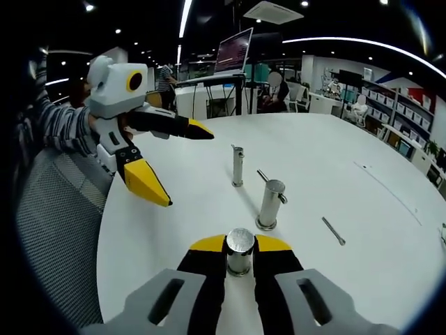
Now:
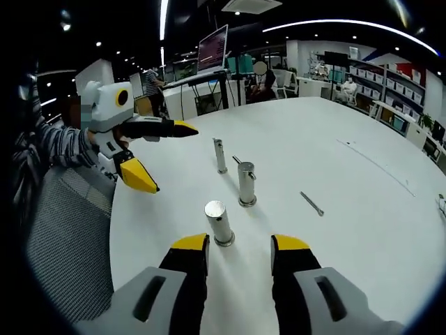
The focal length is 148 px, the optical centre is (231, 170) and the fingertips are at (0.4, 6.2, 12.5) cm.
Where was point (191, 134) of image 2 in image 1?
[206, 138]
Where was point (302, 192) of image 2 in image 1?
[324, 217]
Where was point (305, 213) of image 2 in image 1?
[327, 242]
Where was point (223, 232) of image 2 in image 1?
[242, 264]
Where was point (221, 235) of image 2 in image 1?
[239, 267]
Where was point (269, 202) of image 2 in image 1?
[290, 226]
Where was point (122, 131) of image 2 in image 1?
[128, 120]
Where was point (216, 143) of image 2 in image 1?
[236, 151]
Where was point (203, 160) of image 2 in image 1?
[216, 169]
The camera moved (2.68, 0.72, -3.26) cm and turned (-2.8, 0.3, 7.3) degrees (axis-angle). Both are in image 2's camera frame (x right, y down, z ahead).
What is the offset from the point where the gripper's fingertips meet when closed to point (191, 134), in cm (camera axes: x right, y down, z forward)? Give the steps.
Match in image 1: (206, 138)
Lens distortion: too large to triangulate
Depth by eye ≈ 24.4 cm
Right of the camera ≈ -6.9 cm
Down from the camera ≈ -6.3 cm
From the fingertips = (right, down, depth) - fingertips = (-6.9, -6.3, 24.4) - (0.4, 6.2, 12.5) = (-7.3, -12.5, 11.9) cm
If I closed now, would that point be between the fingertips? no
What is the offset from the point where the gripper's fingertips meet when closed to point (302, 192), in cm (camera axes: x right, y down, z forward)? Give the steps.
Match in image 1: (324, 217)
Lens distortion: too large to triangulate
Depth by eye ≈ 21.1 cm
Right of the camera ≈ 11.0 cm
Down from the camera ≈ 3.3 cm
From the fingertips = (right, down, depth) - fingertips = (11.0, 3.3, 21.1) - (0.4, 6.2, 12.5) = (10.6, -2.9, 8.6) cm
If I closed now, would that point be between the fingertips? no
